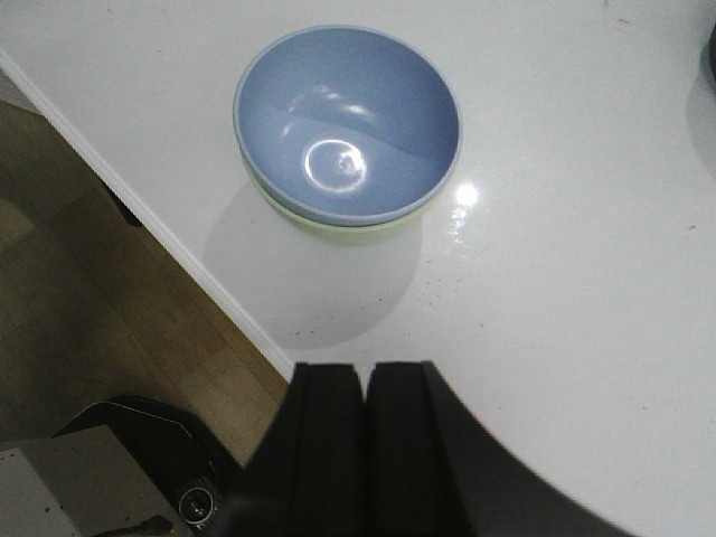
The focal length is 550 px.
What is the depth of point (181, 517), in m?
0.86
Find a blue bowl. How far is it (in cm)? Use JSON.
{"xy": [347, 123], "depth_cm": 38.1}
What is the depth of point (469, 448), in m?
0.08
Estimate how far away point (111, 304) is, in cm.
114.3
